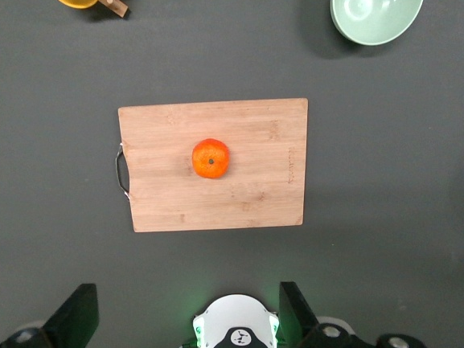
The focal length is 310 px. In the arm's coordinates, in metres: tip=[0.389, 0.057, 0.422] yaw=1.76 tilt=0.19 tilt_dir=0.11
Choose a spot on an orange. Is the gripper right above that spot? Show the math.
Orange: pixel (211, 153)
Where the gripper would land: (205, 163)
Error right in the image ≈ 0.009 m
Error up in the image ≈ 0.016 m
Image right, in the arm's axes = (cos(yaw), sin(yaw)) = (cos(1.76), sin(1.76)) = (-0.188, 0.982)
Image up, in the arm's axes = (-sin(yaw), cos(yaw)) = (-0.982, -0.188)
Move = error right · image right + error up · image up = 0.009 · (-0.188, 0.982) + 0.016 · (-0.982, -0.188) = (-0.017, 0.006) m
Target = tip + move = (0.389, 0.057) + (-0.017, 0.006) = (0.372, 0.063) m
Length of the move = √((-0.017)² + 0.006²) = 0.018 m
Lined up (within 0.02 m)? 0.018 < 0.02, so yes
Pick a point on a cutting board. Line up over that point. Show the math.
Cutting board: pixel (260, 190)
Where the gripper would land: (205, 163)
Error right in the image ≈ 0.100 m
Error up in the image ≈ -0.064 m
Image right, in the arm's axes = (cos(yaw), sin(yaw)) = (cos(1.76), sin(1.76)) = (-0.188, 0.982)
Image up, in the arm's axes = (-sin(yaw), cos(yaw)) = (-0.982, -0.188)
Move = error right · image right + error up · image up = 0.100 · (-0.188, 0.982) + (-0.064) · (-0.982, -0.188) = (0.044, 0.110) m
Target = tip + move = (0.389, 0.057) + (0.044, 0.110) = (0.433, 0.167) m
Length of the move = √(0.044² + 0.110²) = 0.118 m
Lined up to begin with (within 0.02 m)? 0.118 ≥ 0.02, so no
